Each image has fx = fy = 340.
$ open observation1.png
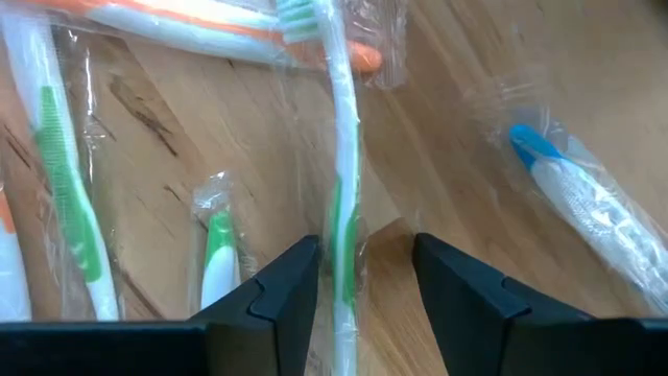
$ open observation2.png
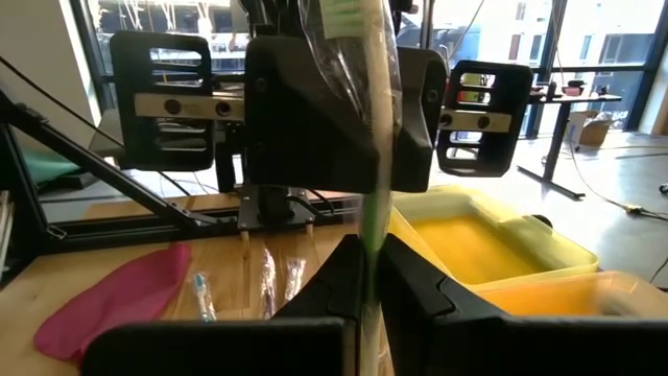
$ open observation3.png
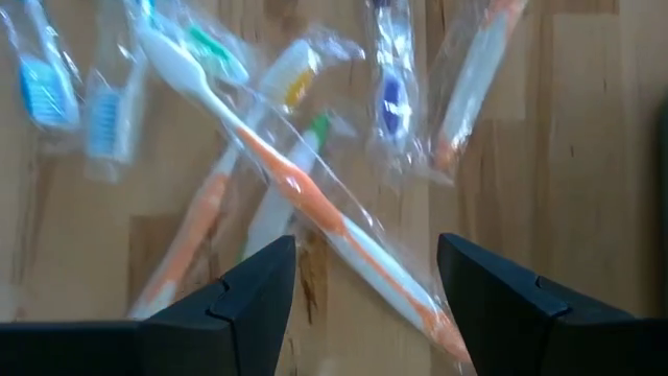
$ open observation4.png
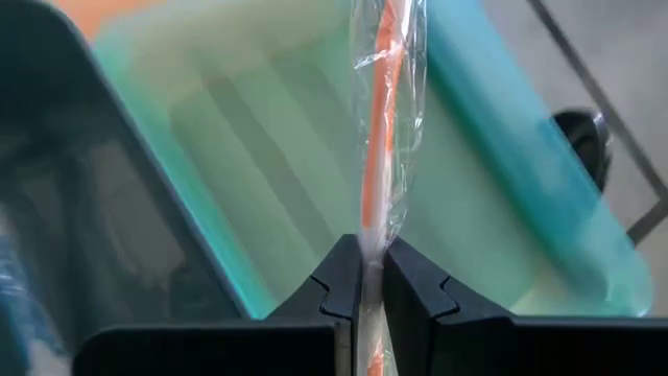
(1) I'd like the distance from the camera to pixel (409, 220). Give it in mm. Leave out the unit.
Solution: 220
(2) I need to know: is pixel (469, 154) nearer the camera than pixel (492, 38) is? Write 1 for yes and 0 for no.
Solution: 0
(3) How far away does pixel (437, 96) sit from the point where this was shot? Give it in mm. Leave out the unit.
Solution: 236
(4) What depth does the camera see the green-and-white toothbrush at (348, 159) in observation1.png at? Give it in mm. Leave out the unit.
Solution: 97
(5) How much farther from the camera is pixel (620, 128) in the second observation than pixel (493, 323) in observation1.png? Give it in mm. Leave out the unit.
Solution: 4630
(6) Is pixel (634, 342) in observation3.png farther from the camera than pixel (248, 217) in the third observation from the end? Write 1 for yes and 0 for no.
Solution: 0
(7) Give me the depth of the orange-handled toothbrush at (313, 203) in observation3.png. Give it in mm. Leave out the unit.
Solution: 133
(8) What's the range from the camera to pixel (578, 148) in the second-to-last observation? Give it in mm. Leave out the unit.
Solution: 146
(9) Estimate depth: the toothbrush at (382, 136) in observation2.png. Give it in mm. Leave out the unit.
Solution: 86
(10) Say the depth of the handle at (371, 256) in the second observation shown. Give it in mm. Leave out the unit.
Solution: 93
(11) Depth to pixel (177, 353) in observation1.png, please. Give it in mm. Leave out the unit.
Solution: 35
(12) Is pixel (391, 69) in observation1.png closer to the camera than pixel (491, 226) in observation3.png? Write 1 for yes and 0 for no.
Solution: 1
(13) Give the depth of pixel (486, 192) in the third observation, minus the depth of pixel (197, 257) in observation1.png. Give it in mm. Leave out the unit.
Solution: 38
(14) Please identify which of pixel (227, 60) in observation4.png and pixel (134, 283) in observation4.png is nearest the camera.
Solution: pixel (134, 283) in observation4.png
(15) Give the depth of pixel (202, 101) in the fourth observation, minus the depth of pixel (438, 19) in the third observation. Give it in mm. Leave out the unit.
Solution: 57
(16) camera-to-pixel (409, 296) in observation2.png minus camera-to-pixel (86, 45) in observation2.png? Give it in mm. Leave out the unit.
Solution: -2582
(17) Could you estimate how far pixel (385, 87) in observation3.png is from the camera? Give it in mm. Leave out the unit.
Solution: 144
